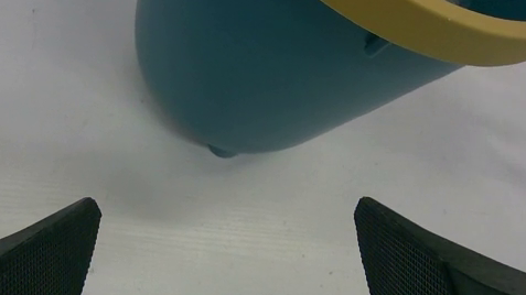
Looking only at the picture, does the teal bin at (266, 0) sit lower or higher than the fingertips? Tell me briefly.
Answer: In the picture, the teal bin at (266, 0) appears higher than the fingertips.
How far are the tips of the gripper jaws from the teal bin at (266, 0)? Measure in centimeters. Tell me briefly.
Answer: It's 9.9 cm.
